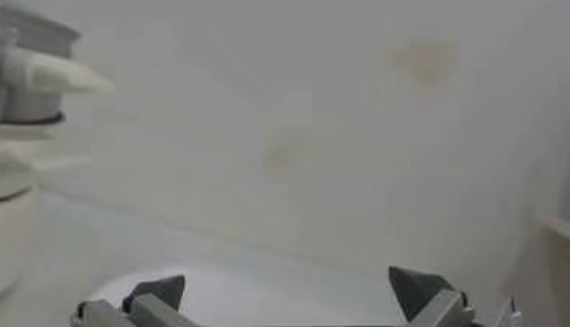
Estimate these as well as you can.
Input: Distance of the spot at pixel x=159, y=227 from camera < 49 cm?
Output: No
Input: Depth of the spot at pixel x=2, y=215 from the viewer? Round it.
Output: 35 cm
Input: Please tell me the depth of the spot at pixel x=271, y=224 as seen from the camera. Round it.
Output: 74 cm
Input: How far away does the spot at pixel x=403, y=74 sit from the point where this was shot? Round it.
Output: 73 cm
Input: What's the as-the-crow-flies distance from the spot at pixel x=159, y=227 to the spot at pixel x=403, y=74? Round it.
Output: 41 cm
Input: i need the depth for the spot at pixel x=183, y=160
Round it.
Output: 71 cm
